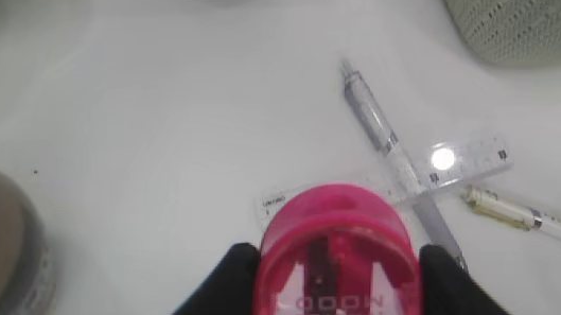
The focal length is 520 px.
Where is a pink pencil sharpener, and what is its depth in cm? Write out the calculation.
Location: (338, 287)
Opposite edges: (257, 278), (420, 278)
Span in pixels = 420 - 257 = 163 px
Actual span ≈ 3.3 cm
Distance from the camera = focal length * actual span / span in pixels = 520 * 3.3 / 163 = 10.5 cm
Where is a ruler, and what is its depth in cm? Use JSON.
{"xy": [481, 157], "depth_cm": 32.5}
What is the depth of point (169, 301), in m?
0.241
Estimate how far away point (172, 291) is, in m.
0.243
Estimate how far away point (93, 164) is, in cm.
25.2
